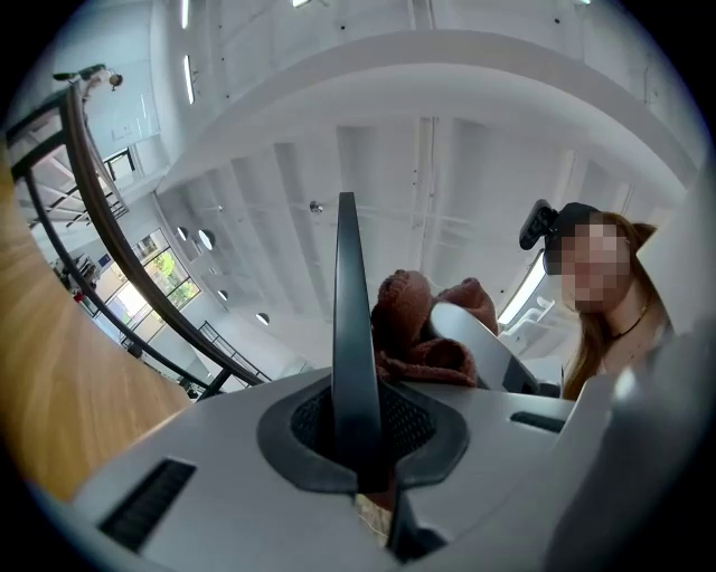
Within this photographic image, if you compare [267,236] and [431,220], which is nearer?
[431,220]

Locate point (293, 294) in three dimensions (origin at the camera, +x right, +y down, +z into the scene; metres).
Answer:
(-2.164, 0.371, 5.638)

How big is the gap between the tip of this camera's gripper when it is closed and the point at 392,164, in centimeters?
275.5

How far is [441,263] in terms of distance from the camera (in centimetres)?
270.9

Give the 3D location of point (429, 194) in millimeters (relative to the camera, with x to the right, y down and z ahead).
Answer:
(999, -1229, 2088)

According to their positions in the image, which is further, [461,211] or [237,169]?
[237,169]

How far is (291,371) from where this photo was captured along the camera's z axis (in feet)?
20.488

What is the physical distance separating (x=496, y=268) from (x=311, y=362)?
23.376 feet

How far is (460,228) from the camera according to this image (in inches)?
86.82

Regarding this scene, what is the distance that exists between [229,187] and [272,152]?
1.964 metres

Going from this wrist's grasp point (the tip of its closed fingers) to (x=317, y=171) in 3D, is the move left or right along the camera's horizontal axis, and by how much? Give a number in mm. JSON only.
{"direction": "left", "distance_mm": 737}

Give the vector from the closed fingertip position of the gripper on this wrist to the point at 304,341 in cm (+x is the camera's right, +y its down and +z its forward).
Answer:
(-208.5, 227.1, 636.4)

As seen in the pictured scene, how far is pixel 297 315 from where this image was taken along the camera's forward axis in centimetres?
640.6

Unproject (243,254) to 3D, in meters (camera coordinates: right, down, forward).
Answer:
(-3.864, -1.010, 5.141)

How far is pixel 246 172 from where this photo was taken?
3.262 metres

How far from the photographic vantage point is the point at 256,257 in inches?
199.80

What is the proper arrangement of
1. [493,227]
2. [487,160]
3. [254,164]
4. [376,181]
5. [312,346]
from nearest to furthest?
[487,160] < [493,227] < [376,181] < [254,164] < [312,346]

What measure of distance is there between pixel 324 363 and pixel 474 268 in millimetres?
6307

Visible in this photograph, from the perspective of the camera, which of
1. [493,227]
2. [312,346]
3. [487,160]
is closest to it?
[487,160]

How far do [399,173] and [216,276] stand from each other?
774.1cm

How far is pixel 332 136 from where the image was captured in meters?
2.218

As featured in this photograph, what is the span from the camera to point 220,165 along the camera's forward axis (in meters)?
3.243

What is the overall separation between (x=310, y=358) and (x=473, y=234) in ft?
22.952

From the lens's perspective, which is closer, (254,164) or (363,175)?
(363,175)

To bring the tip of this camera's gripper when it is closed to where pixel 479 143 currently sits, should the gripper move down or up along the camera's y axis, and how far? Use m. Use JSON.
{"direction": "up", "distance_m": 1.734}

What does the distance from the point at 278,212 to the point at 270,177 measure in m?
0.844

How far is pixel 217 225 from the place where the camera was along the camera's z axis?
187.43 inches
